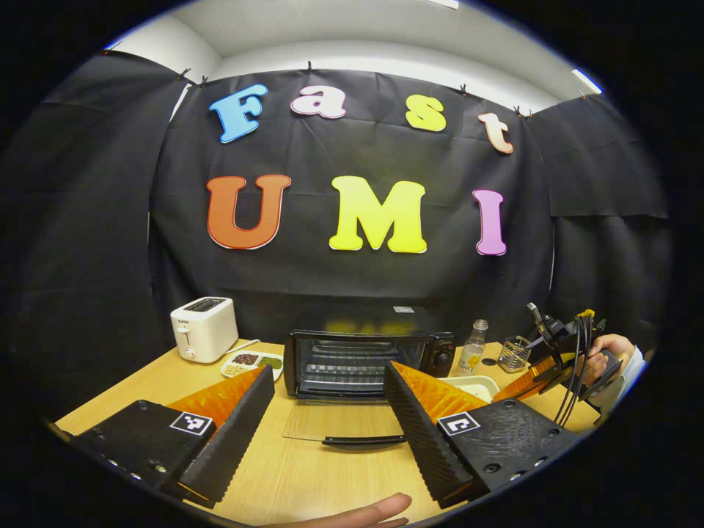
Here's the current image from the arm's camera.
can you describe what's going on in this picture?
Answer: a fisheye view shows a wooden table with a toaster, a black oven with its door open, a bottle and some small dishes on it. colourful letters spelling "fast umi" hang on a black curtain behind. two gripper jaws reach in from the bottom, and a hand on the right is holding another device.
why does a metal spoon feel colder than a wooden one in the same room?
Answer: metal conducts heat away from your hand faster than wood does, so it feels colder even at the same temperature.
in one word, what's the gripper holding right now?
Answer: nothing
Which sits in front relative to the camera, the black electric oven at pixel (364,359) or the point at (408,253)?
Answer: The black electric oven at pixel (364,359)
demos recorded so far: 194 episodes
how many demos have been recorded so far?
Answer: 194 episodes
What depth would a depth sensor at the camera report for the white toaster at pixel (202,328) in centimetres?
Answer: 46.9 cm
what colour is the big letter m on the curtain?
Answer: bright yellow
